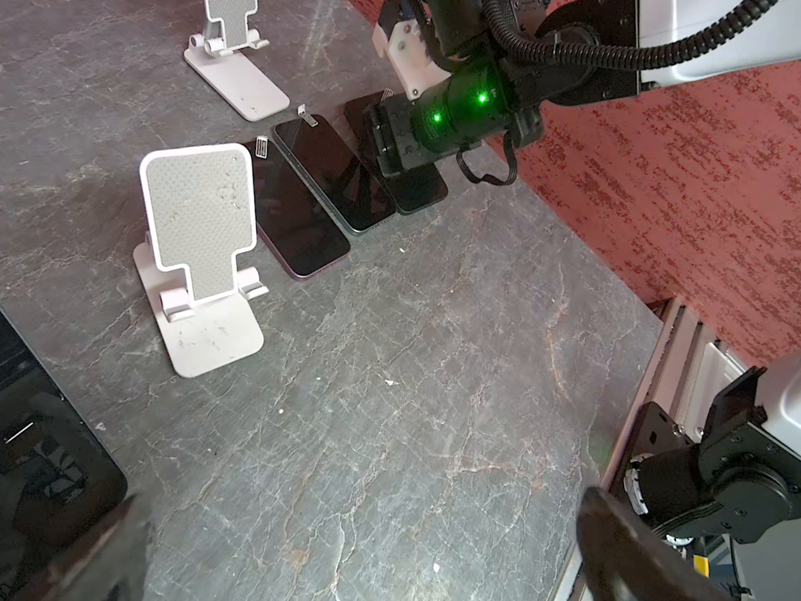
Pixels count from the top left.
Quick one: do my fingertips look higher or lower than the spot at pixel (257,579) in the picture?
The fingertips are higher in the picture.
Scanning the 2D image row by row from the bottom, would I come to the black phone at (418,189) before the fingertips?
No.
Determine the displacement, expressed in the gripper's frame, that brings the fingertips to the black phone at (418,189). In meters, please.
The gripper should go 0.061 m to the right, 0.057 m down and 0.413 m forward.
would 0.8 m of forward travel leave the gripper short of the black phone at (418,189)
No
